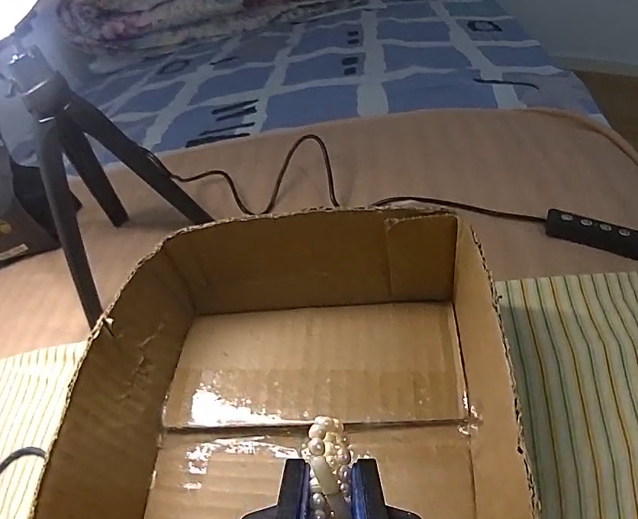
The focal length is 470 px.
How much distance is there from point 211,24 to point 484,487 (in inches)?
40.60

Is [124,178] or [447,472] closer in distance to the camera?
[447,472]

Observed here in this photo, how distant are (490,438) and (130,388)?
0.17 m

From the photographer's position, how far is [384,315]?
9.74 inches

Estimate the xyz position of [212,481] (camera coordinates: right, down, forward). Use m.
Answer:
(-0.050, 0.100, 0.194)

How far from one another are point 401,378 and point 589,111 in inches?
15.51

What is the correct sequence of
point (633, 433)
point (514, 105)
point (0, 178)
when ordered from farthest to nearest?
point (514, 105) → point (0, 178) → point (633, 433)

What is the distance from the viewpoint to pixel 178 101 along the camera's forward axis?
2.161ft

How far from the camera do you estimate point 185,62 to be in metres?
0.84

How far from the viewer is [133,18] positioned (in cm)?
90.4

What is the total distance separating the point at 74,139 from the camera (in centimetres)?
30.3

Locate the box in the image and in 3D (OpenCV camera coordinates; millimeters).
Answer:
(310,261), at (-5, 1, 245)

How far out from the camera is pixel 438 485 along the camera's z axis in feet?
0.57

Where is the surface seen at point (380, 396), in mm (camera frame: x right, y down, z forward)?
(29, 63, 210)

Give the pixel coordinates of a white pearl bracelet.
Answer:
[329,509]

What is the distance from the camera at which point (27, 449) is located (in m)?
0.23

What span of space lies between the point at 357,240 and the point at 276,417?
0.312ft

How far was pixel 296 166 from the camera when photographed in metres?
0.40

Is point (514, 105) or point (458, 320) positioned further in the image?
point (514, 105)
